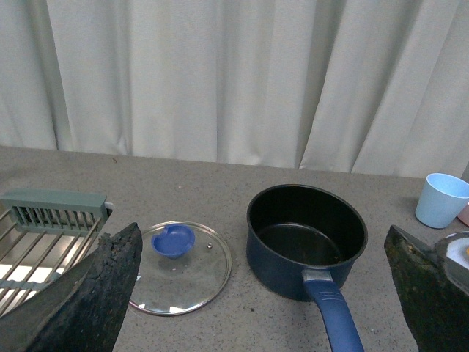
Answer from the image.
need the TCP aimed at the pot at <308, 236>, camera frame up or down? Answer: down
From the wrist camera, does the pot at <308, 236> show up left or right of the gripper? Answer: right
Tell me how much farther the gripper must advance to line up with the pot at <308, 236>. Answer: 30.6 cm
